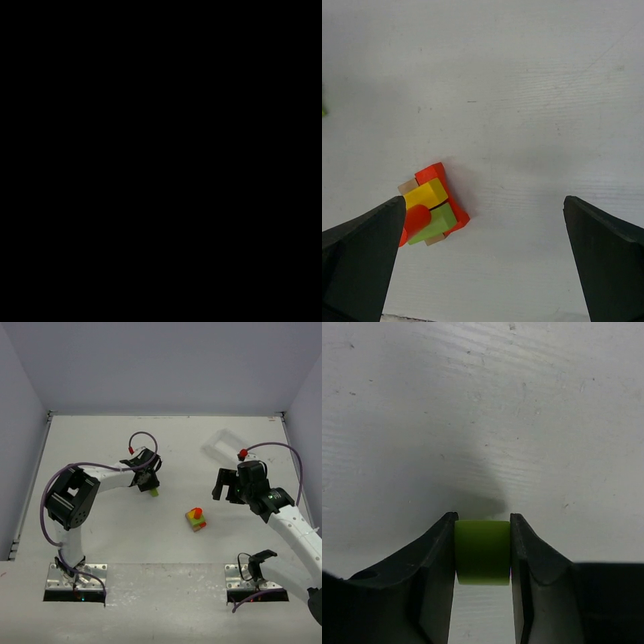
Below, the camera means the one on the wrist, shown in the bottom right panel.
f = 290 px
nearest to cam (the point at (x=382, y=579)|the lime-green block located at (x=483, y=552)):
point at (x=382, y=579)
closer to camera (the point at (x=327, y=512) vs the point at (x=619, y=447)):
point at (x=327, y=512)
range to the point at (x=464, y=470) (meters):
0.144
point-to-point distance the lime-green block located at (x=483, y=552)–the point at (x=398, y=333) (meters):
0.095
